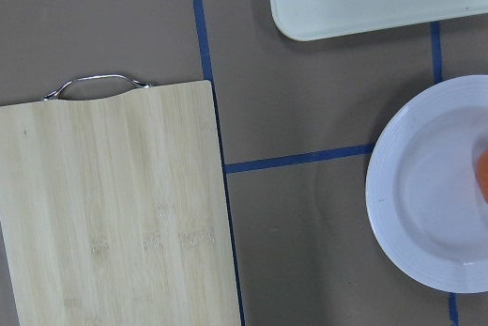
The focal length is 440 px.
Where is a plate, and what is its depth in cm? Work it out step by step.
Pixel: (434, 225)
Opposite edges: (436, 85), (436, 287)
Span in pixels = 287 - 85 = 202 px
Actual span ≈ 20.8 cm
Depth = focal length · actual span / span in pixels = 440 · 20.8 / 202 = 45.3 cm
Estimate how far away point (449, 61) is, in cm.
45.6
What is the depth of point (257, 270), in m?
0.486
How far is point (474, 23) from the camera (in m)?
0.451
